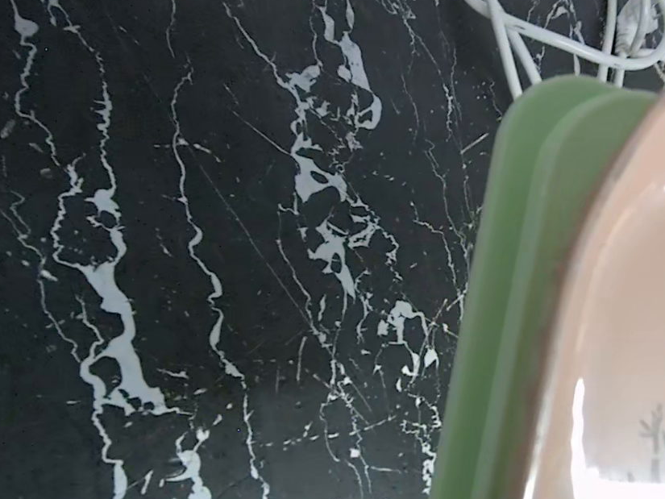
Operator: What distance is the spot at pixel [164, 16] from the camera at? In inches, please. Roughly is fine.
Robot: Looks like 11 in.
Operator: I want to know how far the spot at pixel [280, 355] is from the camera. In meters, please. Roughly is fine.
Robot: It's about 0.28 m away.
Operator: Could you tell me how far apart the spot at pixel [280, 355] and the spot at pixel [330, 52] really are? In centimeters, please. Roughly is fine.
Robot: Around 15 cm.
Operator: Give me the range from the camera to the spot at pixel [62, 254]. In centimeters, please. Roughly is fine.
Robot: It's about 25 cm away.
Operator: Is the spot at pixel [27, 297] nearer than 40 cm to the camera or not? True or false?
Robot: true
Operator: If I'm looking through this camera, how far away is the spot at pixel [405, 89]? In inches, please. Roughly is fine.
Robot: Maybe 13 in.
